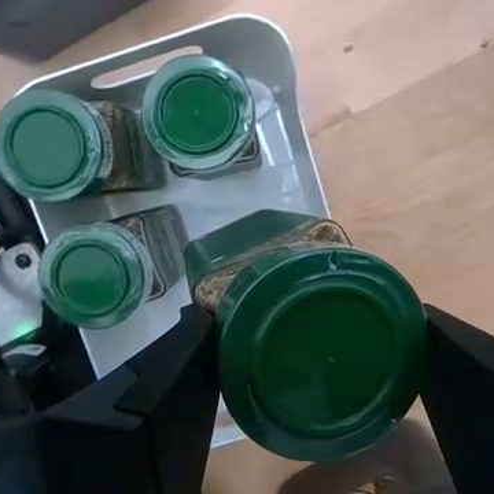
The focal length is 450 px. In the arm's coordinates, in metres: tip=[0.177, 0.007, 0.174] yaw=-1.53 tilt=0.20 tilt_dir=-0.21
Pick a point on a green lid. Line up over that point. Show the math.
Green lid: pixel (323, 349)
Spot straight below the gripper: (310, 329)
Offset right in the image ≈ -0.001 m
Offset up in the image ≈ 0.003 m
Image right, in the arm's axes = (cos(yaw), sin(yaw)) = (cos(-1.53), sin(-1.53)) = (0.041, -0.999)
Image up, in the arm's axes = (-sin(yaw), cos(yaw)) = (0.999, 0.041)
Move = offset right × image right + offset up × image up = -0.001 × (0.041, -0.999) + 0.003 × (0.999, 0.041) = (0.003, 0.001) m
New position = tip + move = (0.177, 0.007) + (0.003, 0.001) = (0.180, 0.008) m
Distance to move = √(0.003² + 0.001²) = 0.003 m
Lined up before the move (within 0.02 m)? 0.003 < 0.02, so yes
